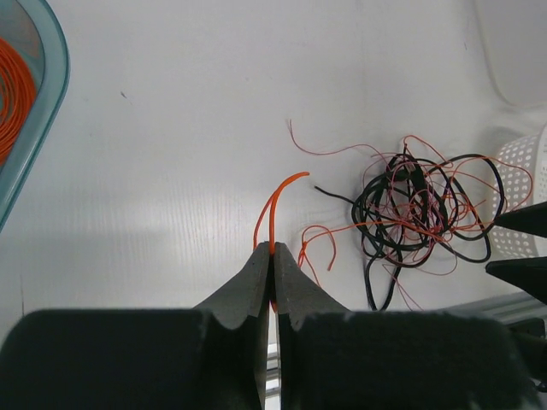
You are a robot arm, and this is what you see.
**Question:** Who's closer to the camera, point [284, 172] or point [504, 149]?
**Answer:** point [284, 172]

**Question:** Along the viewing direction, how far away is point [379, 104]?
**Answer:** approximately 46.0 centimetres

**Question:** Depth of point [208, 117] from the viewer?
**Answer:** approximately 36.1 centimetres

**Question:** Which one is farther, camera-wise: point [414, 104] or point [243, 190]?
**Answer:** point [414, 104]

